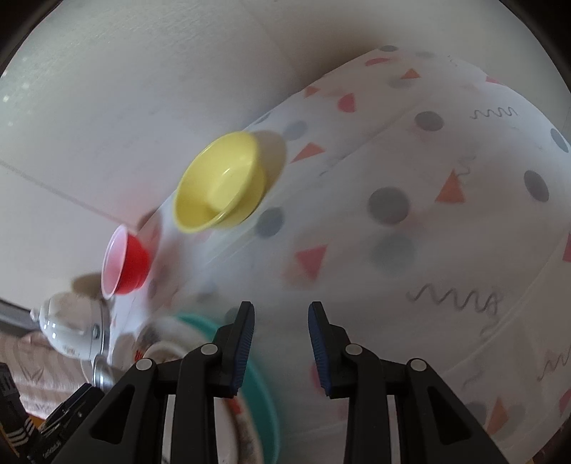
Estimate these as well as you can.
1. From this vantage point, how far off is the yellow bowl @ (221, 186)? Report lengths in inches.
The camera is 9.7 in from the yellow bowl @ (221, 186).
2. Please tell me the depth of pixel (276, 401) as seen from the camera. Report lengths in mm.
I'd say 137 mm.
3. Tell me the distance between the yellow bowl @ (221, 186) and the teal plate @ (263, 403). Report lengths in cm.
~22.6 cm
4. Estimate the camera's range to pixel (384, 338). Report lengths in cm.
Pixel (384, 338) sits about 11.7 cm away.
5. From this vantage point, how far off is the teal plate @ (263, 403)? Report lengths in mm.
The teal plate @ (263, 403) sits about 134 mm away.
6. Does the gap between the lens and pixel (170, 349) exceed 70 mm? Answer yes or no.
yes
